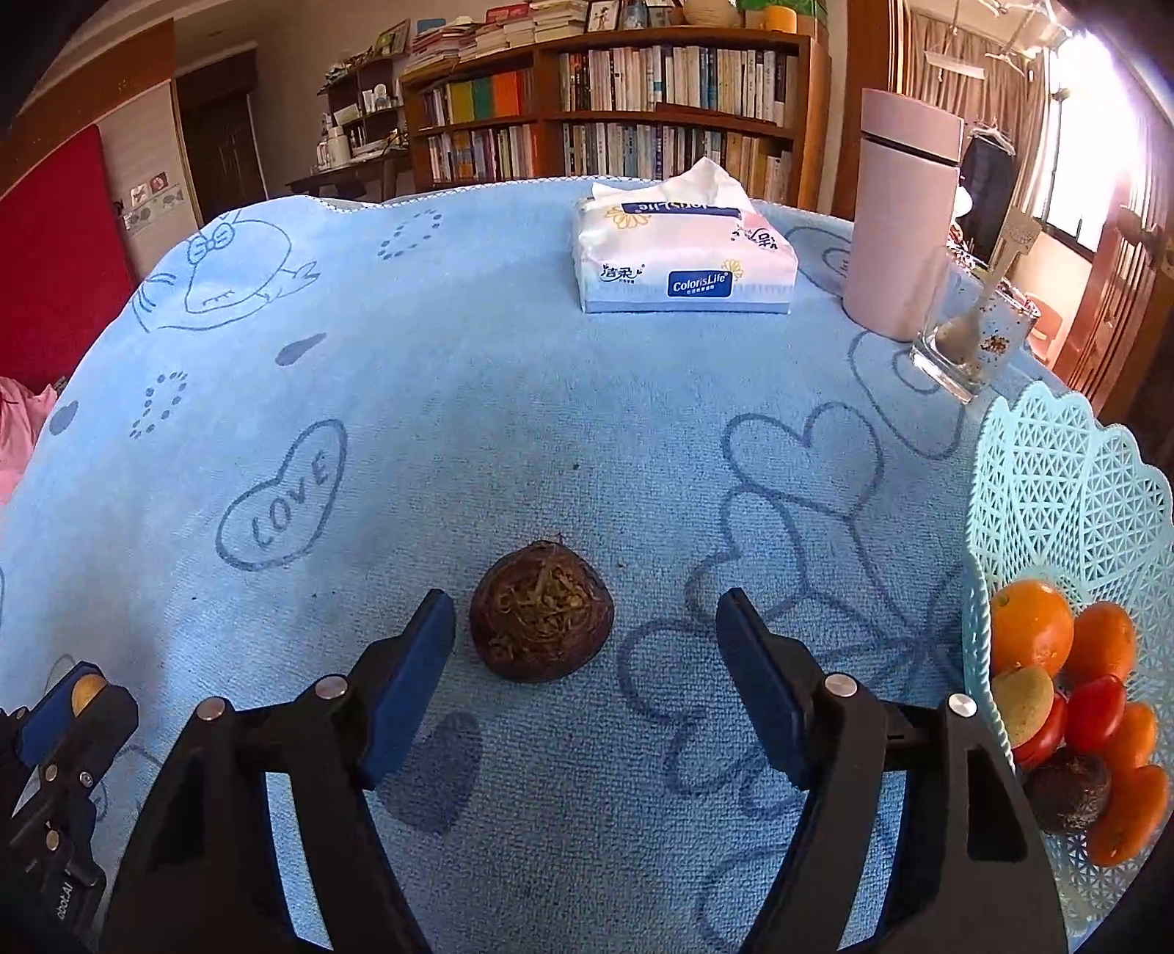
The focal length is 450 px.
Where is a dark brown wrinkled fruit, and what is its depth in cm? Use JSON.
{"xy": [540, 610], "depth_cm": 11.1}
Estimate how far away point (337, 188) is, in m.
2.128
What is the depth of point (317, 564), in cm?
14.3
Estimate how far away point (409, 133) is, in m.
1.418
